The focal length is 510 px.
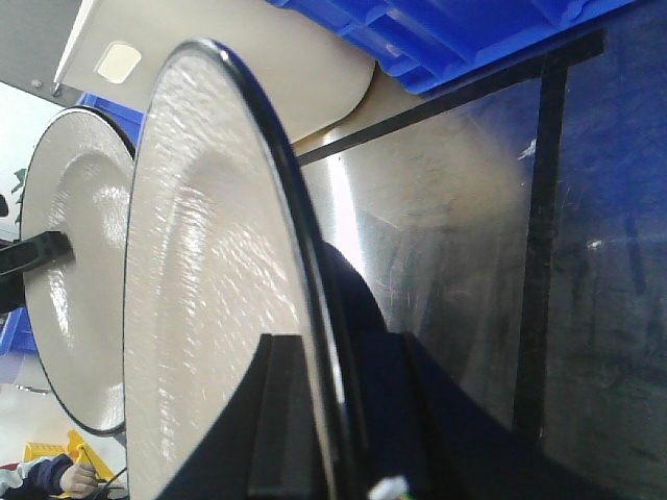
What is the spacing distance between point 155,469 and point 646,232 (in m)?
0.246

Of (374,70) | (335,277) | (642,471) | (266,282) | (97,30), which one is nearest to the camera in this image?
(335,277)

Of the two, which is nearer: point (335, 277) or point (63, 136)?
point (335, 277)

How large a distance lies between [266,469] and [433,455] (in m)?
0.024

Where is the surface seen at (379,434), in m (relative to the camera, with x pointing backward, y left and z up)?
(-0.079, -0.008, -0.031)

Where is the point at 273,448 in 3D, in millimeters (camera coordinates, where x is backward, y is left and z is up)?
(-76, 8, -32)

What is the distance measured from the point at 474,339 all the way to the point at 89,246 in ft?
0.902

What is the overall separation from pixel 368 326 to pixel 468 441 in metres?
0.102

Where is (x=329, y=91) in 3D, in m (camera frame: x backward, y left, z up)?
(-0.481, 0.001, 0.133)

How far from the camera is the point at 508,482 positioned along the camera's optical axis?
0.065 meters

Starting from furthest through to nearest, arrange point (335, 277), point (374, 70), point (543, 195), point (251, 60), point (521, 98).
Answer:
point (374, 70) → point (251, 60) → point (521, 98) → point (543, 195) → point (335, 277)

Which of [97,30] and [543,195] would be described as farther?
[97,30]

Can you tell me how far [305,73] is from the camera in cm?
46.1

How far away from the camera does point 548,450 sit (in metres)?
0.249

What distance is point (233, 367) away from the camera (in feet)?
0.621

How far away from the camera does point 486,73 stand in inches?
14.52

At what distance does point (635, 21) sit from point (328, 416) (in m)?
0.304

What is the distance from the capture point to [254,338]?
0.578ft

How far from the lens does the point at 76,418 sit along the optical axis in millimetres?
353

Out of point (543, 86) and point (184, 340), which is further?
point (543, 86)

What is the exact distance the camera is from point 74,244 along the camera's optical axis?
1.272 feet

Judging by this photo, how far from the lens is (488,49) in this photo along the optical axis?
348mm

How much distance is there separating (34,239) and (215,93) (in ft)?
0.999
